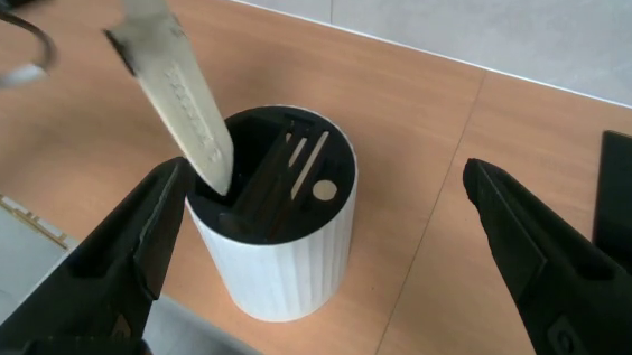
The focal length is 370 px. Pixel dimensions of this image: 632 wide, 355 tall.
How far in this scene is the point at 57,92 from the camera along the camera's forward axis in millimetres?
642

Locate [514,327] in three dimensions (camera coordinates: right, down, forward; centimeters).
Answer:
(20.9, 15.8, 39.1)

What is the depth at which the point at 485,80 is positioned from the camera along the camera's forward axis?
2.028 ft

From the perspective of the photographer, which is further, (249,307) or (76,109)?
(76,109)

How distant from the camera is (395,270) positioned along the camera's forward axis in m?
0.43

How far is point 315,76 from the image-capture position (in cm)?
63.9

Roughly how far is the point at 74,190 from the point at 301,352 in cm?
39.2

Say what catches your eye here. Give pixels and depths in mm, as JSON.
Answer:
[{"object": "white ribbed knife holder", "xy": [282, 255], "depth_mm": 294}]

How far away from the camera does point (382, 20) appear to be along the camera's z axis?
2.098ft

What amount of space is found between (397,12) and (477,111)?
21.3cm

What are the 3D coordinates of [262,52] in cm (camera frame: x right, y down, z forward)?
(-10.1, -23.7, 68.6)

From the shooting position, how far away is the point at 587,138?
541mm

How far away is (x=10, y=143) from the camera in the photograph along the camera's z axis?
22.43 inches

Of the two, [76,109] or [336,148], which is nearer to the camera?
[336,148]

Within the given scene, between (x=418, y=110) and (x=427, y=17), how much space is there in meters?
0.16

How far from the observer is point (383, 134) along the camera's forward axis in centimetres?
55.3

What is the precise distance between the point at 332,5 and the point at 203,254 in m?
0.50
